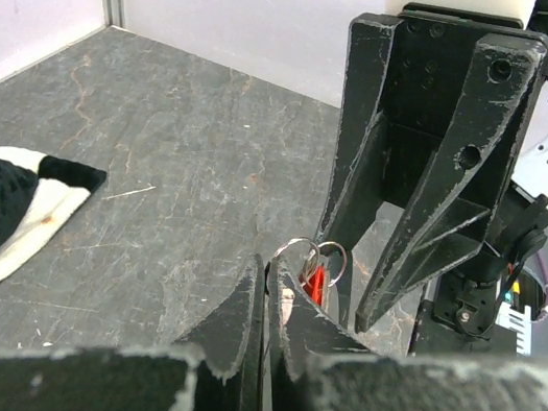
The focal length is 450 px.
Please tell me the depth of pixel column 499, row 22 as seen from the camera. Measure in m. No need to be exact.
0.17
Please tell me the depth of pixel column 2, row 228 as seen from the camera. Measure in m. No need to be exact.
0.47
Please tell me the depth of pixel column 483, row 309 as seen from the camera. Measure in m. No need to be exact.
0.53
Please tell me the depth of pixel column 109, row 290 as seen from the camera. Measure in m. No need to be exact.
0.48
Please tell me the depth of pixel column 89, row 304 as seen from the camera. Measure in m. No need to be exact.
0.47
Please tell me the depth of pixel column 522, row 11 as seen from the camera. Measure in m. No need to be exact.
0.16
